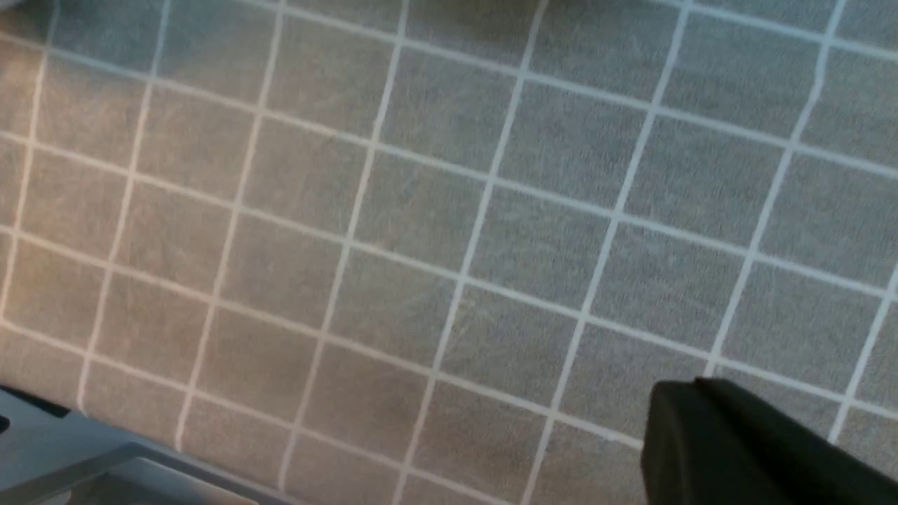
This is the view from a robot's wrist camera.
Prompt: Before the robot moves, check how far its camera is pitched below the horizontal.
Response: 79 deg

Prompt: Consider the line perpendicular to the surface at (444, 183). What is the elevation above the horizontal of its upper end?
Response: 90 deg

